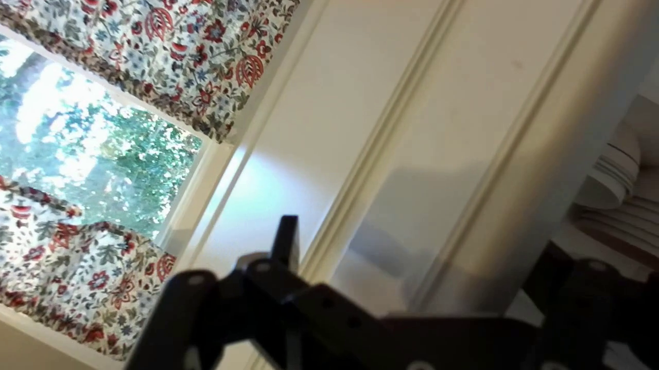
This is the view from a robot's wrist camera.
Question: Give me the range from the camera to the spot at (114,346).
Answer: 71.0 cm.

Question: How far is the spot at (114,346) to the spot at (544,235)?
Answer: 80.8 cm.

Question: Does the spot at (200,151) or the spot at (544,235) sit farther from the camera?
Answer: The spot at (200,151).

Question: Which one is closer up, the spot at (287,236) or the spot at (44,87)?
Answer: The spot at (287,236).

Question: is the spot at (129,48) further away than 40 cm from cam
Yes or no?
Answer: Yes.

Question: What depth would a depth sensor at the camera report for the spot at (293,234)?
Answer: 13.7 cm.

Question: Find the distance between the spot at (200,151) and the spot at (129,48).
Answer: 22.8 cm.

